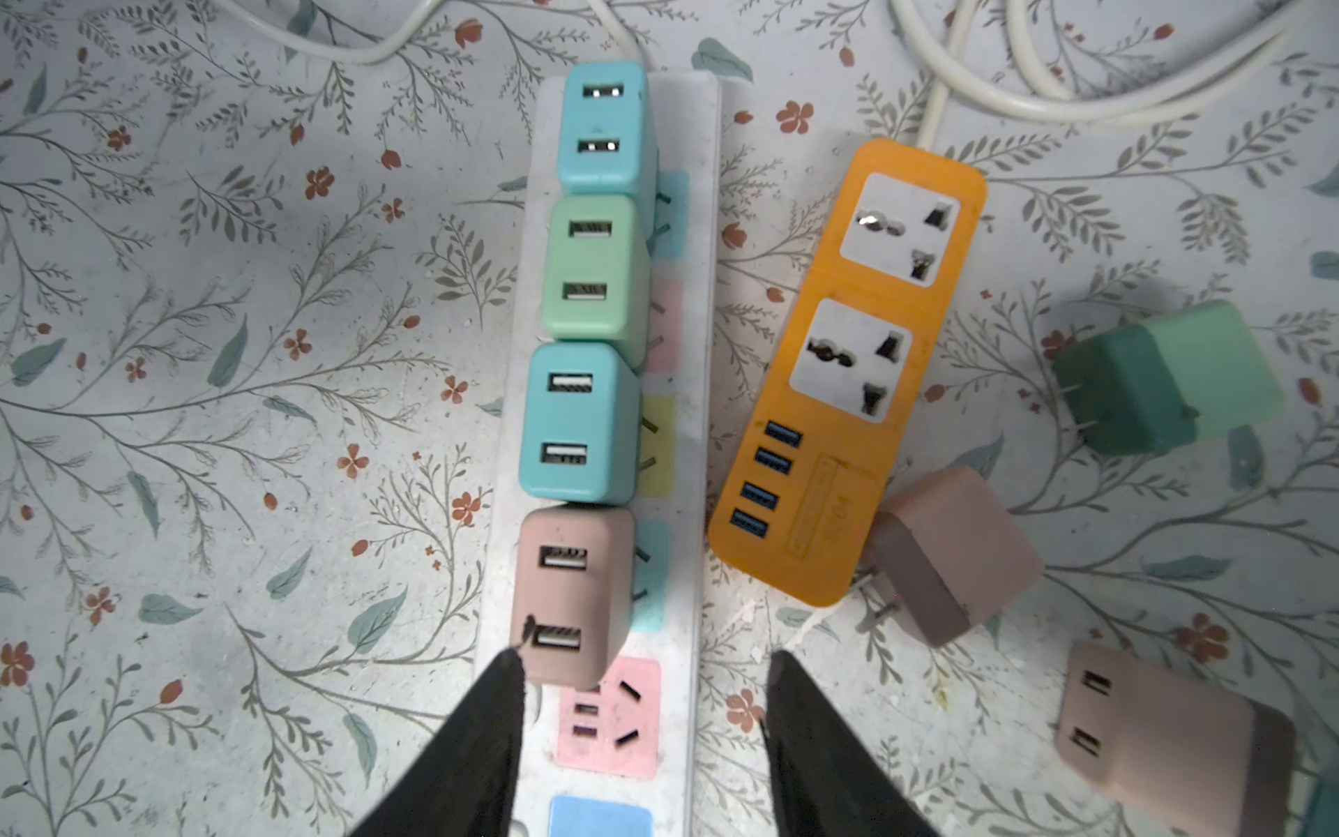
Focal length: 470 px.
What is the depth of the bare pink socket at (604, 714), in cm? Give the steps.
Real span ≈ 3.4 cm
Opposite edges: (559, 709), (659, 721)
Span in the image = sqrt((659 - 559)^2 + (721 - 709)^2) = 101 px
Distance = focal length * real span / span in the image = 470 * 3.4 / 101 = 15.8 cm
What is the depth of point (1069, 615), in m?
0.174
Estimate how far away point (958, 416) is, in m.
0.189
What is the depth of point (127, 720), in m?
0.205
